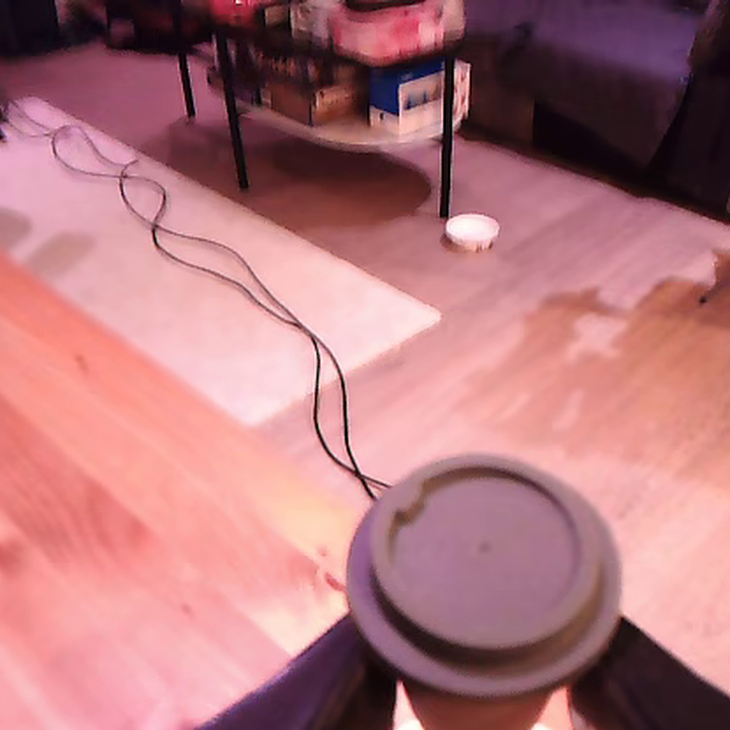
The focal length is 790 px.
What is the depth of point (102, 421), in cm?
48.5
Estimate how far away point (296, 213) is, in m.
2.200
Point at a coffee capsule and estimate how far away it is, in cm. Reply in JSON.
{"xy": [484, 577], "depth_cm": 9.8}
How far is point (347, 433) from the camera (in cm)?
153.4
